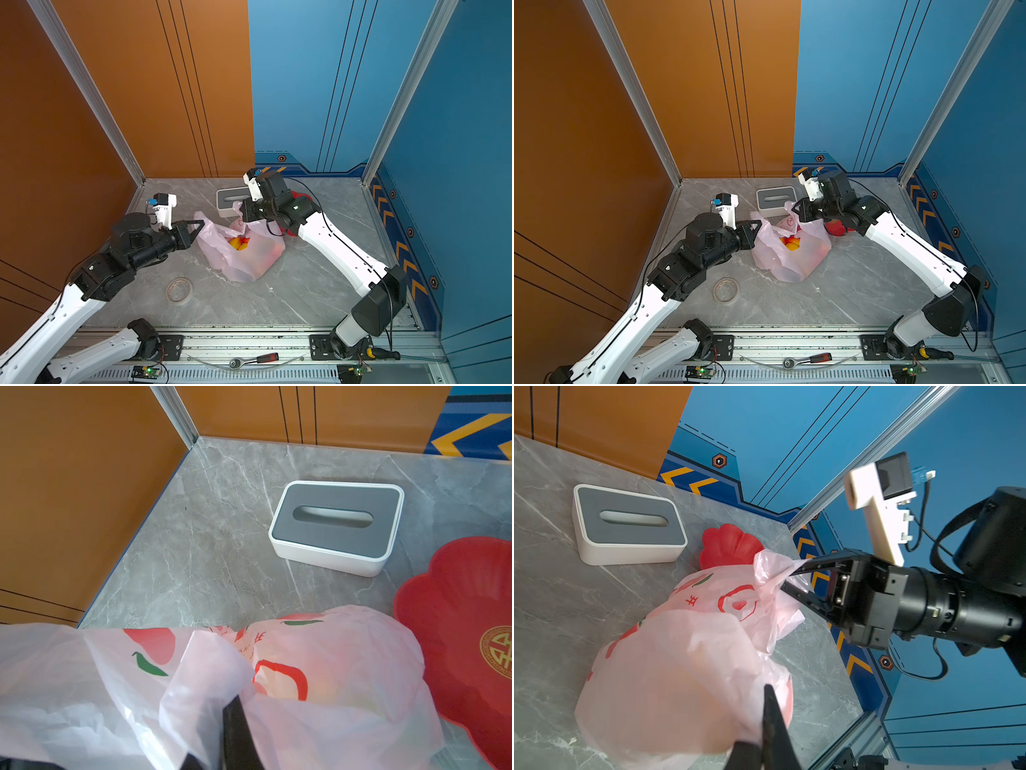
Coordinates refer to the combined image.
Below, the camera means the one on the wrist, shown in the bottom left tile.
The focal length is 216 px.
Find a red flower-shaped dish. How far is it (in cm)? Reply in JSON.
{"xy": [473, 635], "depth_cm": 27.6}
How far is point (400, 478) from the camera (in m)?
0.387
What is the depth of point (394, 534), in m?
0.304
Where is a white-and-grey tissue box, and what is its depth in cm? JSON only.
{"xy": [337, 525], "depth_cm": 34.4}
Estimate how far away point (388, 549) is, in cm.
30.1
